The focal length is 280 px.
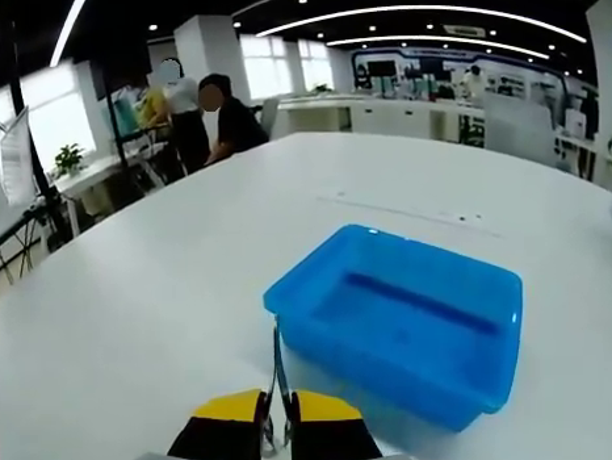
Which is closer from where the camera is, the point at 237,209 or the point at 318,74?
the point at 237,209

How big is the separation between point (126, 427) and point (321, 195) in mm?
424

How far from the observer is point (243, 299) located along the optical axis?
0.856 ft

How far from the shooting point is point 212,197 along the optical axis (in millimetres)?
531

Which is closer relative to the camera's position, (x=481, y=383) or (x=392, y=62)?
(x=481, y=383)

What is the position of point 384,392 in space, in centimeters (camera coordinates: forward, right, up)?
(15.1, 5.3, -10.1)

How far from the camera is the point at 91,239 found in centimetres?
45.1

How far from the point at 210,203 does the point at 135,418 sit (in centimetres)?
41.8

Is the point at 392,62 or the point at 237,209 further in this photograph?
the point at 392,62

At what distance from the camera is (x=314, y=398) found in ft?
0.293

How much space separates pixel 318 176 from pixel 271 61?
5.545m

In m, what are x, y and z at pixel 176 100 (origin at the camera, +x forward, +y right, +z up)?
(2.195, -1.159, 1.244)

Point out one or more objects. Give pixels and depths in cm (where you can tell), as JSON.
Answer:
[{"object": "container", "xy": [403, 313], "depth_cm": 21.8}, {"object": "tweezers", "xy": [277, 373]}]

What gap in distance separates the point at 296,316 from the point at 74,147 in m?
3.238

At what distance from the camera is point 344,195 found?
1.520 feet

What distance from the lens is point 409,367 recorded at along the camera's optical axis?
126 mm

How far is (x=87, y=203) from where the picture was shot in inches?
89.42

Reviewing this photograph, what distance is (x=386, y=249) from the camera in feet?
0.777
